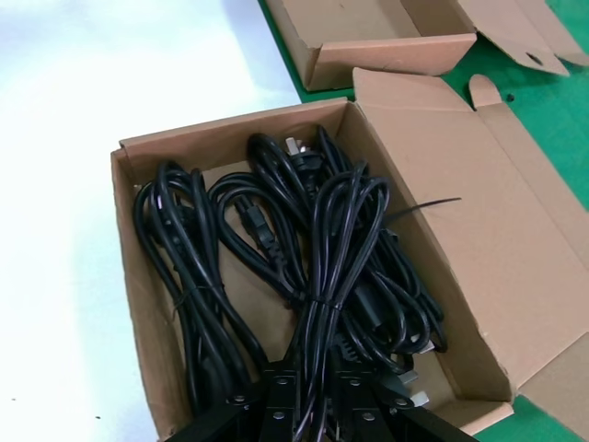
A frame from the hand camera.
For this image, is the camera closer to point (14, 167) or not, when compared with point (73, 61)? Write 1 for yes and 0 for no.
1
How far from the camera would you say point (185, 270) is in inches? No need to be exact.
Approx. 9 inches.
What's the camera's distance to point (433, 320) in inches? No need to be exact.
Approx. 10 inches.
